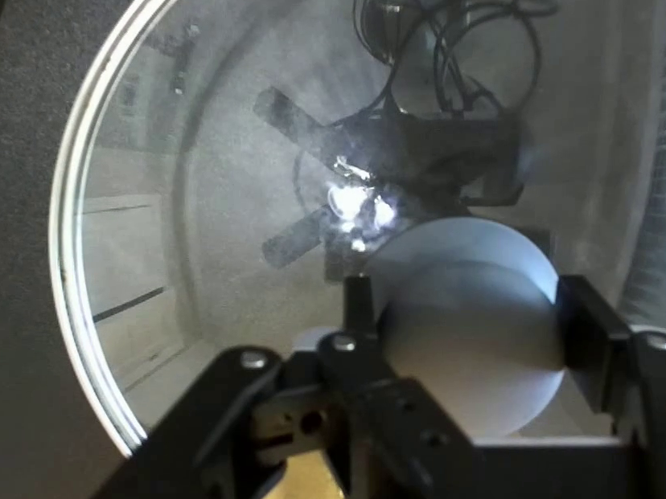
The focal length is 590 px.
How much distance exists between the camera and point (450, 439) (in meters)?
0.087

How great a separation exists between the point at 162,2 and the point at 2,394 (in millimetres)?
244

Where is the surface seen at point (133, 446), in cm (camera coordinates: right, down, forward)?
(-6.9, 6.9, 20.8)

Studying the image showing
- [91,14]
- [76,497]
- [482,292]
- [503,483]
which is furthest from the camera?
[76,497]

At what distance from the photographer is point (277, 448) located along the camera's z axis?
116 millimetres

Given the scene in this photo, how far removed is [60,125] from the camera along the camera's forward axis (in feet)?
0.956

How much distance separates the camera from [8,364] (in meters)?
0.323

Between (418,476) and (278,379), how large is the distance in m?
0.044

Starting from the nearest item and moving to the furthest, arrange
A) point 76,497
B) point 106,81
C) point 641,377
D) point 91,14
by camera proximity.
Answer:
point 641,377
point 106,81
point 91,14
point 76,497

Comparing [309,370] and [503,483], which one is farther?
[309,370]

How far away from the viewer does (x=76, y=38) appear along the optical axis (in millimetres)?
282

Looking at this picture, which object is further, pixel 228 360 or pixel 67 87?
pixel 67 87

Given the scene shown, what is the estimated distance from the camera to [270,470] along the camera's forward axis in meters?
0.117

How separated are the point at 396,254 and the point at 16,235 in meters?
0.224

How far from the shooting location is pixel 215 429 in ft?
0.317

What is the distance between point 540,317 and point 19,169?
0.853 feet

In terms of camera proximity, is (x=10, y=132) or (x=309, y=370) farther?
(x=10, y=132)

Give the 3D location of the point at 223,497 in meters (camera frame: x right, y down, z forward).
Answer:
(-0.018, 0.040, 0.095)

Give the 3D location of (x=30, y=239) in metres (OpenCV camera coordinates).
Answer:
(-0.152, -0.005, 0.305)

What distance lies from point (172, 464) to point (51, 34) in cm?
25.7

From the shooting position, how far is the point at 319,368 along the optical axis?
0.122 m

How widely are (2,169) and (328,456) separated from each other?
25.2 cm

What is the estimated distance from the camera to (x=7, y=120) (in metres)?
0.292
